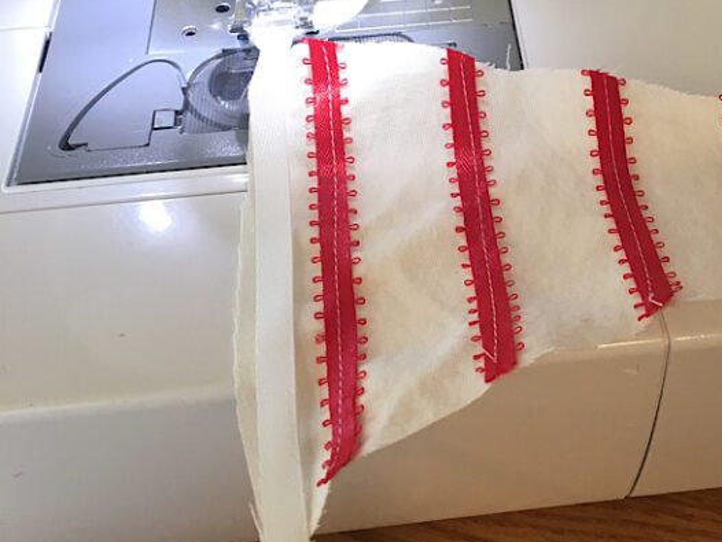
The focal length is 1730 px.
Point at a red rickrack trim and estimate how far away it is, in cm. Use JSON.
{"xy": [334, 255], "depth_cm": 39.5}
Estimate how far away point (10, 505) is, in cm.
40.1
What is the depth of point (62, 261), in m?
0.400
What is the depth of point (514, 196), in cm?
40.8
